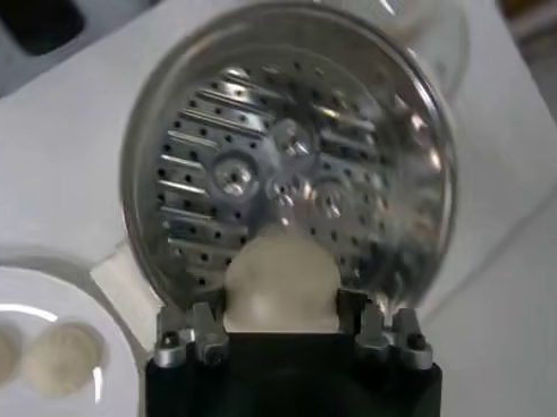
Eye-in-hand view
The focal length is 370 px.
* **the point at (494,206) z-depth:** 0.612 meters
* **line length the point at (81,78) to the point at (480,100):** 0.575 meters
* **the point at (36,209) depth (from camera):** 0.424 meters
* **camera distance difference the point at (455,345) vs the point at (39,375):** 0.143 meters
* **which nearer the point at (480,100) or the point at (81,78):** The point at (81,78)
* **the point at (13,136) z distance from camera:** 0.416 meters
